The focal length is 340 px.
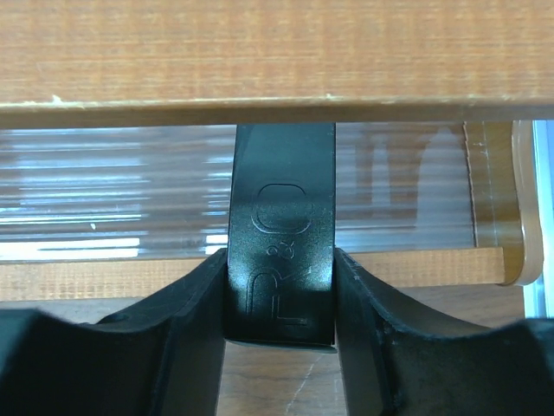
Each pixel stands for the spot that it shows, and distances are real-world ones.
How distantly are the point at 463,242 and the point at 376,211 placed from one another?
57 millimetres

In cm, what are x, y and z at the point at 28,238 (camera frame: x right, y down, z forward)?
(-15.2, 1.5, 20.0)

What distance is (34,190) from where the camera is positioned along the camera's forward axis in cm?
20.3

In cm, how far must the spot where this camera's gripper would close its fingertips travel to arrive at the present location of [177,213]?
8.5

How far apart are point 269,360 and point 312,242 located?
0.350ft

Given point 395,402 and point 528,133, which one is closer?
point 395,402

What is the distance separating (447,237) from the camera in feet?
0.684

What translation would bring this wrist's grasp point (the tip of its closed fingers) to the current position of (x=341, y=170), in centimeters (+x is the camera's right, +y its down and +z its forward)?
(3.7, -4.5, 6.1)

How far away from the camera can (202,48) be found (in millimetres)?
53

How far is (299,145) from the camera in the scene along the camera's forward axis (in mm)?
131

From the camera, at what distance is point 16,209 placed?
0.661 ft

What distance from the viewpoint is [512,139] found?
176 millimetres

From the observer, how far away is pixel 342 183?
21.0cm

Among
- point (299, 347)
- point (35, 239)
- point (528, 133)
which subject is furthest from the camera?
point (35, 239)

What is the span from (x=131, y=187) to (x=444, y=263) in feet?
0.611

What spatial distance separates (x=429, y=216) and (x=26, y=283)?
9.06 inches

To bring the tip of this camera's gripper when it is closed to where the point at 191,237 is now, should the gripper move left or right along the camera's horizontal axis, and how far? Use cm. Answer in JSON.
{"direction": "left", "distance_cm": 5.3}

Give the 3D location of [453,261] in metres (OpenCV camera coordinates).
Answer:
(0.092, 0.026, 0.185)

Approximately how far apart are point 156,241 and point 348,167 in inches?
4.90

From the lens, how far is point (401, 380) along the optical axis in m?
0.061

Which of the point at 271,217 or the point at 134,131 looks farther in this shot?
the point at 134,131

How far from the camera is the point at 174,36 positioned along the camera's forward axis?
5.3 cm

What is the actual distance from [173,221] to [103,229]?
0.042 m

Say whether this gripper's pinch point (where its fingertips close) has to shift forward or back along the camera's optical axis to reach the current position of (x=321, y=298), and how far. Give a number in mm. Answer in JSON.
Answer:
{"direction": "back", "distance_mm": 29}

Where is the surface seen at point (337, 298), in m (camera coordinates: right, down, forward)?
(0.019, 0.031, 0.124)

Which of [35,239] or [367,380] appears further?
[35,239]

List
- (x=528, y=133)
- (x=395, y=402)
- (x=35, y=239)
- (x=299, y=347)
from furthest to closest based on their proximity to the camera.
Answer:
(x=35, y=239)
(x=528, y=133)
(x=299, y=347)
(x=395, y=402)
